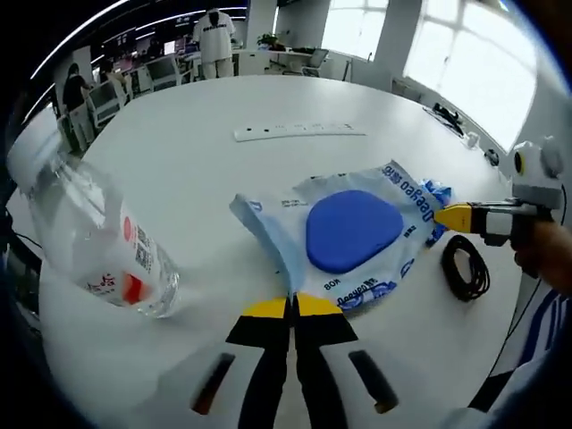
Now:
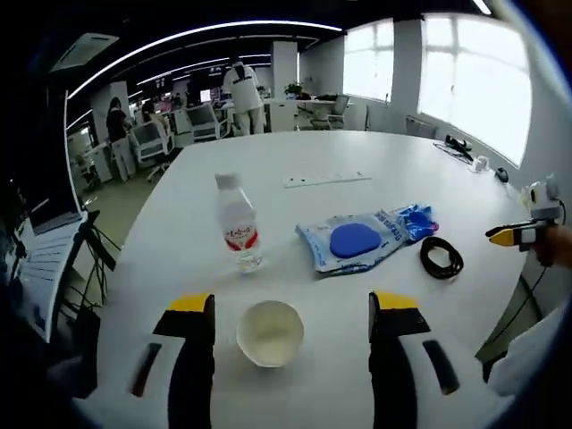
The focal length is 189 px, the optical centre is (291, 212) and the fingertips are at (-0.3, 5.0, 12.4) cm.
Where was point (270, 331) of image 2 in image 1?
out of view
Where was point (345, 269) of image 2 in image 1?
[346, 304]
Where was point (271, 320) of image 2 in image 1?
out of view
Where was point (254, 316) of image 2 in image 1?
out of view
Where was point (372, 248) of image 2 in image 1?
[387, 244]
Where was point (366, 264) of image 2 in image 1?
[387, 283]
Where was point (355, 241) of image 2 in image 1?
[353, 232]
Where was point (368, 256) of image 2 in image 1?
[386, 261]
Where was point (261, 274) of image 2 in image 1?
[185, 319]
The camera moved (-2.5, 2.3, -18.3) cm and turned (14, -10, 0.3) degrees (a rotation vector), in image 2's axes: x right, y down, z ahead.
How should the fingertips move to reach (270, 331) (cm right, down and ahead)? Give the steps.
Same point in image 1: out of view, so can't triangulate
Depth: about 18.3 cm
Right of the camera: about -2.5 cm
Down from the camera: about 13.6 cm
From the fingertips = (right, down, depth) - fingertips = (-2.5, 13.6, 18.3) - (-0.3, 5.0, 12.4) = (-2.2, 8.6, 5.9) cm
Would the fingertips close on that exact spot? no
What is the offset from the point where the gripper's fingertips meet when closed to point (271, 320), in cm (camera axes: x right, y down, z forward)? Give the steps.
Same point in image 1: out of view, so can't triangulate
Depth: about 18.0 cm
Right of the camera: about -2.2 cm
Down from the camera: about 11.7 cm
From the fingertips = (right, down, depth) - fingertips = (-2.2, 11.7, 18.0) - (-0.3, 5.0, 12.4) = (-1.9, 6.7, 5.6) cm
Would the fingertips close on that exact spot? no
